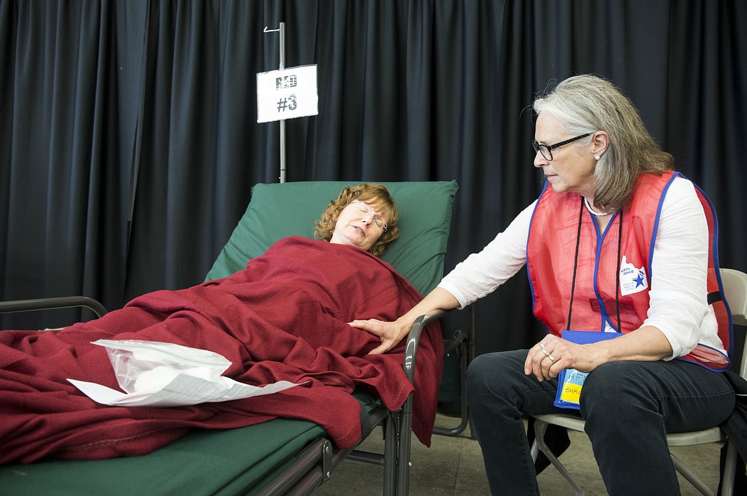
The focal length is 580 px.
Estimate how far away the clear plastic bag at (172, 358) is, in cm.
88.9
